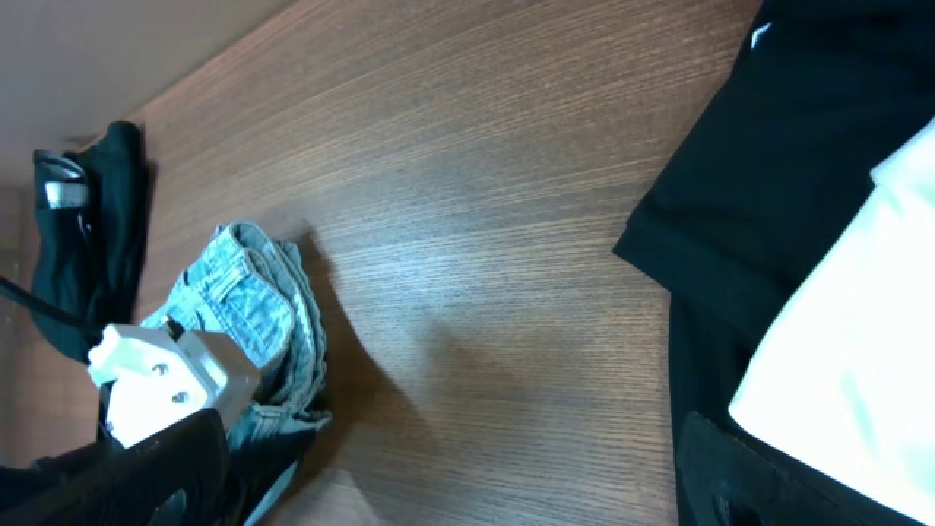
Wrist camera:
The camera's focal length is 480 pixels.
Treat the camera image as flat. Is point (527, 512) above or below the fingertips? below
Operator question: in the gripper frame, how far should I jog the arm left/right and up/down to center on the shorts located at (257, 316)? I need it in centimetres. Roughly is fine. 14 to the left, 10 down
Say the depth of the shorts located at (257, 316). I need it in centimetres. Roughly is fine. 32
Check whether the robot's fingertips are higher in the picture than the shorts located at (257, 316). no
